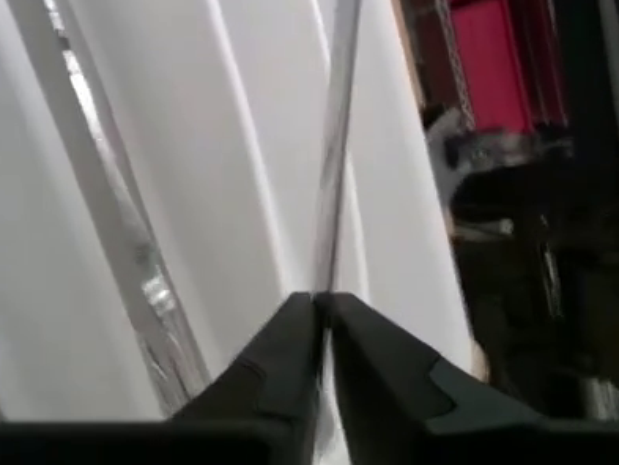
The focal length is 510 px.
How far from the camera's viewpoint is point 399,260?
24.2 centimetres

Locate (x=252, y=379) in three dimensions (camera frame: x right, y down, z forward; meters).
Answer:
(-0.007, 0.019, 0.066)

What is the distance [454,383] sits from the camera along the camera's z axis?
66 millimetres

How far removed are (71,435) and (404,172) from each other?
0.215 metres

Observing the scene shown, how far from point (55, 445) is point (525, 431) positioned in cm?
3.4

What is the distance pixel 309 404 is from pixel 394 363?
1.5 cm

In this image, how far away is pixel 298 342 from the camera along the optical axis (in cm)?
7.7

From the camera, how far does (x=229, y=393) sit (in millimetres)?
62

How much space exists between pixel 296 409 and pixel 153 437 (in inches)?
1.08

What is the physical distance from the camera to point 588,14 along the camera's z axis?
662 millimetres

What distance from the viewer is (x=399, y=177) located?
0.771ft

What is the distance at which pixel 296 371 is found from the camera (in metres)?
0.068

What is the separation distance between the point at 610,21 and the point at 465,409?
748mm

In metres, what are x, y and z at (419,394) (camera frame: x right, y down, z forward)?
(0.013, 0.020, 0.063)

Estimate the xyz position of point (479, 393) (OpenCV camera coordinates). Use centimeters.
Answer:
(2.1, 2.0, 6.4)

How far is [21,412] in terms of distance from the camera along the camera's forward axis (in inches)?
4.23

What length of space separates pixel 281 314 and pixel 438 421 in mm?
38

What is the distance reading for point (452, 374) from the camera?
6.9 centimetres
